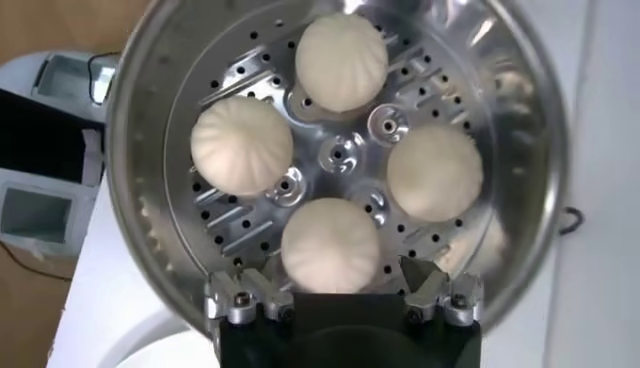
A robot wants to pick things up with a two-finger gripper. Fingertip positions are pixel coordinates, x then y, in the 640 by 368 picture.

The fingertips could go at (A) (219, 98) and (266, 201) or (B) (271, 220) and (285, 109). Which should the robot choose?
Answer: A

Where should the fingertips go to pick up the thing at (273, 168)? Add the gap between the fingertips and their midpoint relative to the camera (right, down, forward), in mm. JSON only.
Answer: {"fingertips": [[196, 185], [291, 113]], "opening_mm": 90, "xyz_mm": [-60, -30, 253]}

